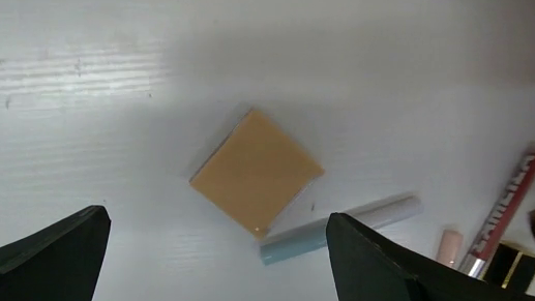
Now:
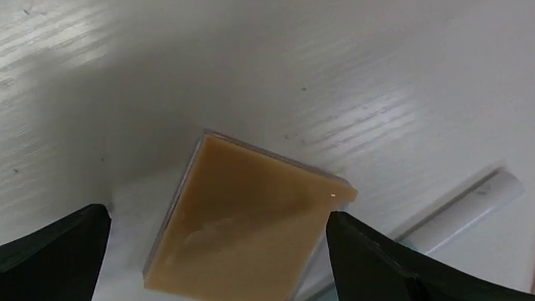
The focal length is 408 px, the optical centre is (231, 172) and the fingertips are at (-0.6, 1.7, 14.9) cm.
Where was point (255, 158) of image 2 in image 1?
[274, 133]
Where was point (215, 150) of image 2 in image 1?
[256, 120]
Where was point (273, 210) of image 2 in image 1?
[275, 167]
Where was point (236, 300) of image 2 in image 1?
[237, 214]
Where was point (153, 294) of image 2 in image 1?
[192, 190]
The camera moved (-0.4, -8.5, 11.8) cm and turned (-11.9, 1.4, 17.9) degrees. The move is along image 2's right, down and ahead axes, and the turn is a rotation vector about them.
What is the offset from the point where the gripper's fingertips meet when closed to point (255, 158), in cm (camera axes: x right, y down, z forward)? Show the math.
Match in image 1: (274, 133)
Lens distortion: small
Corrected for the turn = (274, 133) rotated by (11.9, -1.4, -17.9) degrees = (238, 36)
Disparity in y = 36 − 158 = -122 px
Pixels from centre = 36 − 172 = -136 px
Depth = (focal length × move down − pixels from centre × move ahead) ÷ disparity = (408 × (-8.5) − (-136) × 11.8) ÷ (-122) = (-3468 − (-1604.8)) ÷ (-122) = -1863.2 ÷ (-122) = 15.3 cm
Right of the camera = (x − centre x) × depth ÷ focal length = (255 − 231) × 15.3 ÷ 408 = 0.9 cm
Down from the camera = (y − centre y) × depth ÷ focal length = (158 − 172) × 15.3 ÷ 408 = -0.5 cm
Offset = (right, down, depth) − fingertips = (0.9, -0.5, 15.3) − (-0.6, 1.7, 14.9) = (1.5, -2.2, 0.4) cm
Between the fingers? no
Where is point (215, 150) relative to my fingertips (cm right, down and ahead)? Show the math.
Match in image 1: (256, 120)
Lens distortion: small
Corrected for the turn = (256, 120) rotated by (11.9, -1.4, -17.9) degrees = (215, 28)
Disparity in y = 28 − 150 = -122 px
Pixels from centre = 28 − 172 = -144 px
Depth = (focal length × move down − pixels from centre × move ahead) ÷ disparity = (408 × (-8.5) − (-144) × 11.8) ÷ (-122) = (-3468 − (-1699.2)) ÷ (-122) = -1768.8 ÷ (-122) = 14.5 cm
Right of the camera = (x − centre x) × depth ÷ focal length = (215 − 231) × 14.5 ÷ 408 = -0.6 cm
Down from the camera = (y − centre y) × depth ÷ focal length = (150 − 172) × 14.5 ÷ 408 = -0.8 cm
Offset = (right, down, depth) − fingertips = (-0.6, -0.8, 14.5) − (-0.6, 1.7, 14.9) = (0.0, -2.5, -0.4) cm
Between the fingers? no
